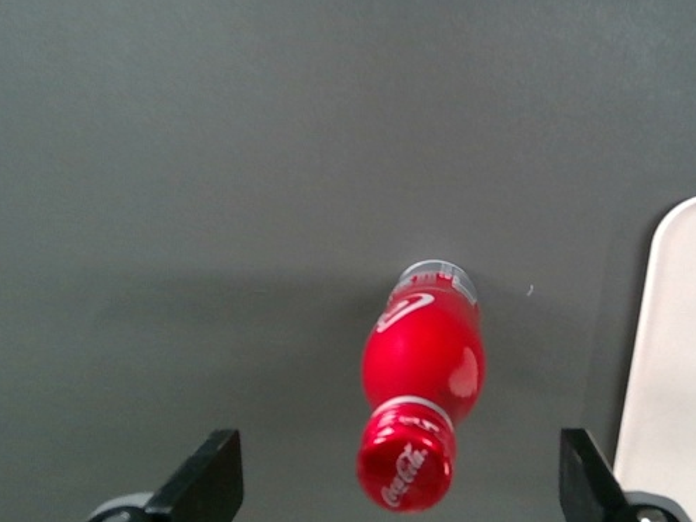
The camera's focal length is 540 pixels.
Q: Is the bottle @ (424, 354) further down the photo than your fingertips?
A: No.
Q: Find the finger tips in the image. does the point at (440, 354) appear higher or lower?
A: Higher.
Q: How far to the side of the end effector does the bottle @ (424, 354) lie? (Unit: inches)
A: 0.3 in right.
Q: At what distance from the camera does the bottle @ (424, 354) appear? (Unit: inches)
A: Approximately 7.9 in.
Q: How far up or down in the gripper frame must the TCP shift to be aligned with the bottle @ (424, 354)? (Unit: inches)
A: 0.4 in up.
